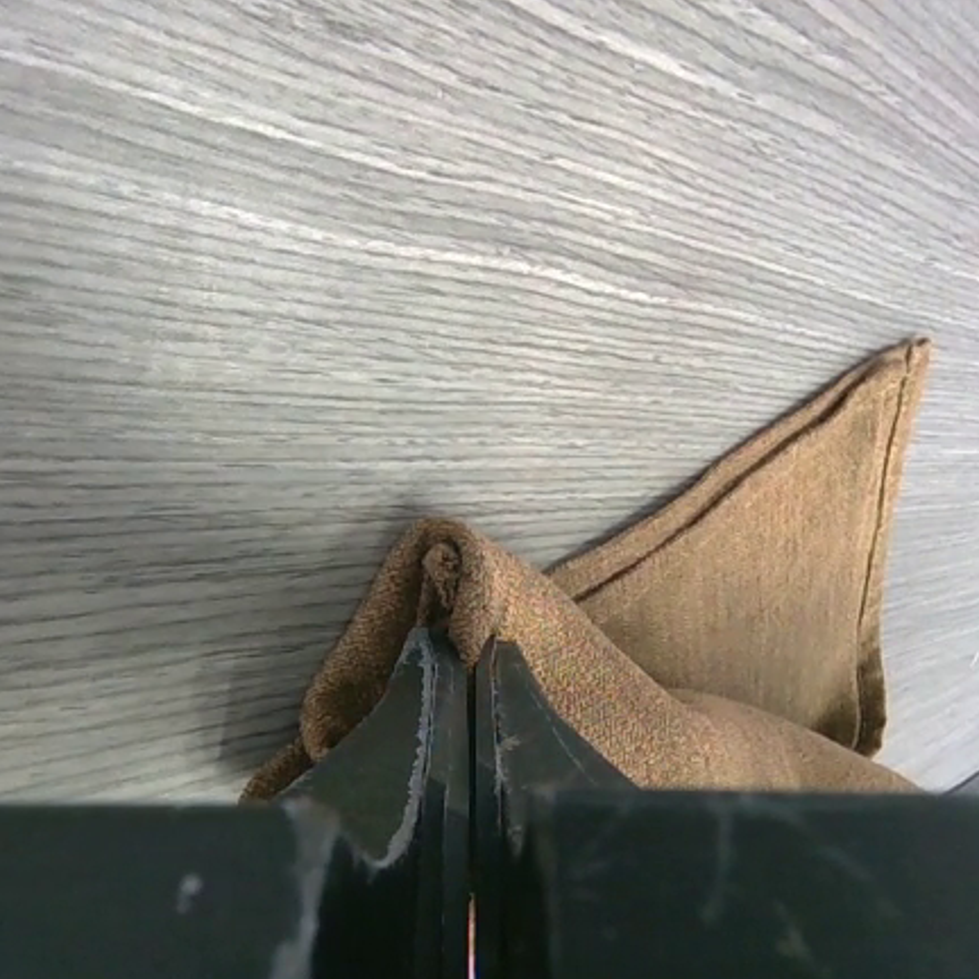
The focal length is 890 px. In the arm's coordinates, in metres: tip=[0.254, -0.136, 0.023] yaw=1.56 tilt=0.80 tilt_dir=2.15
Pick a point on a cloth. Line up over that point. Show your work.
Cloth: pixel (703, 644)
Where the gripper would land: (416, 617)
Gap right in the picture ≈ 0.087 m
Gap up in the picture ≈ -0.041 m
Picture right, in the arm's axes = (cos(yaw), sin(yaw)) = (cos(1.56), sin(1.56)) = (0.011, 1.000)
Picture up, in the arm's axes = (-sin(yaw), cos(yaw)) = (-1.000, 0.011)
Move = gap right × picture right + gap up × picture up = 0.087 × (0.011, 1.000) + (-0.041) × (-1.000, 0.011) = (0.042, 0.087) m
New position = tip + move = (0.254, -0.136) + (0.042, 0.087) = (0.296, -0.049) m
Length of the move = √(0.042² + 0.087²) = 0.097 m
Lined up to begin with (within 0.02 m)? 0.097 ≥ 0.02, so no
